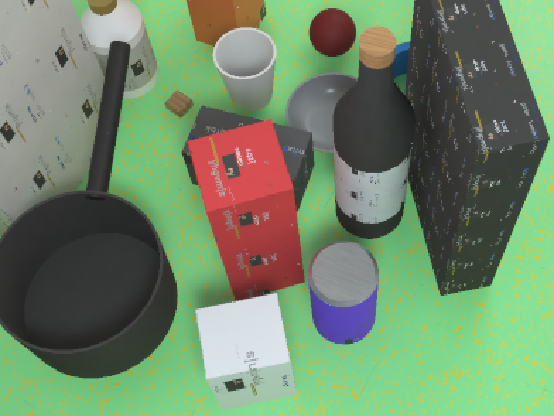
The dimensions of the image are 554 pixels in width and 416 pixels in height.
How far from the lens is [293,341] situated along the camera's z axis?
90.2 centimetres

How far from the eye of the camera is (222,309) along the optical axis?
0.799 metres

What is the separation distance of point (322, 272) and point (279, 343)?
7.7cm

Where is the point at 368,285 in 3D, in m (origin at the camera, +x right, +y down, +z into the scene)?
(0.084, 0.071, 0.794)

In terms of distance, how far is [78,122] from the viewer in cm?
94.7

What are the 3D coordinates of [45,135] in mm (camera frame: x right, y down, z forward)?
(-234, -74, 898)

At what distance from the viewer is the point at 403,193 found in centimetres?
88.9

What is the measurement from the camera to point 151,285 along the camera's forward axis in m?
0.938

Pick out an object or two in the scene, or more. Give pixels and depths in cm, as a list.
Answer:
- bottle [123, 27]: 95.8 cm
- ball [332, 31]: 101.1 cm
- can [344, 292]: 79.2 cm

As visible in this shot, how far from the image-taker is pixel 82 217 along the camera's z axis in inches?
36.73

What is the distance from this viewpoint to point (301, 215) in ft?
3.169

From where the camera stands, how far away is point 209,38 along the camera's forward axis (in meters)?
1.065
